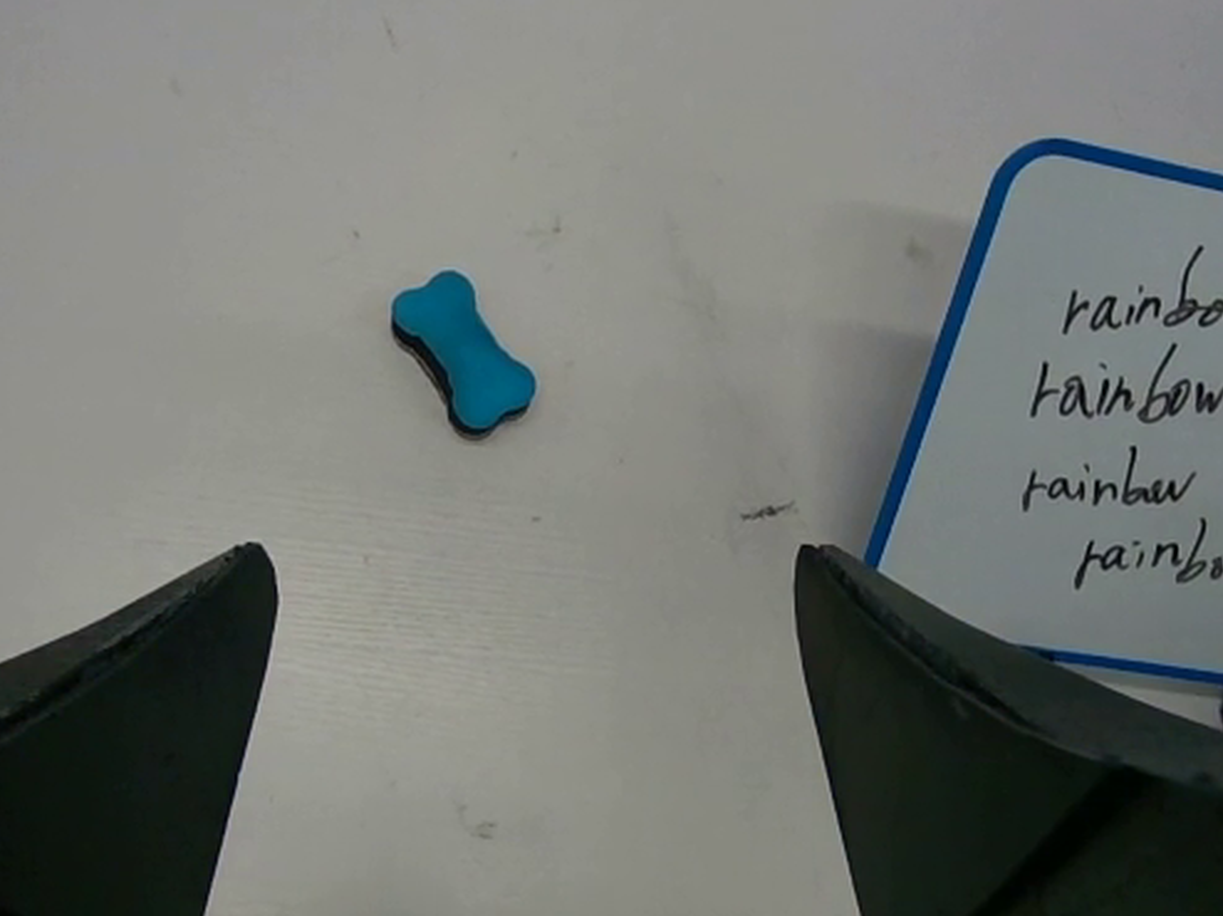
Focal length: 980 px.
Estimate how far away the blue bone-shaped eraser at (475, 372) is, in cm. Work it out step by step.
Real size: about 7.2 cm
Edges: (419, 286), (507, 421)
Size in pixels = sqrt((507 - 419)^2 + (421 - 286)^2) = 161 px
Distance from the camera = focal length * real size / size in pixels = 980 * 7.2 / 161 = 43.8 cm
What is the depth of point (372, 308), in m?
0.444
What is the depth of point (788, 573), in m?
0.443
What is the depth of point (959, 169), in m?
0.528
